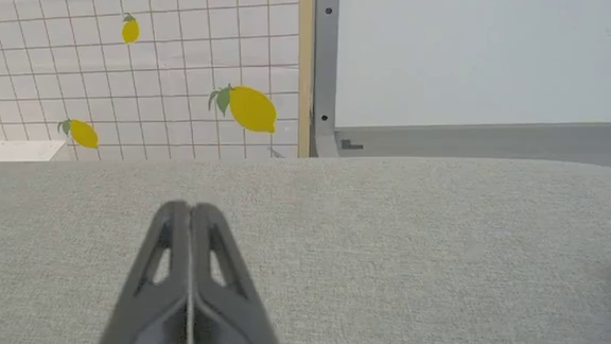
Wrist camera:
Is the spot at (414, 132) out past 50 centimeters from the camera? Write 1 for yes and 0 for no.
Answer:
1
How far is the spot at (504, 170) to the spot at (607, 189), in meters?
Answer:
0.066
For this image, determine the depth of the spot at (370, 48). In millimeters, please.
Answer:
1069
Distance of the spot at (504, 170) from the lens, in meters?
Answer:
0.459
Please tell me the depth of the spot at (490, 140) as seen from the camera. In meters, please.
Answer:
1.176
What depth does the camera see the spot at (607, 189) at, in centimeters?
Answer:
43.7
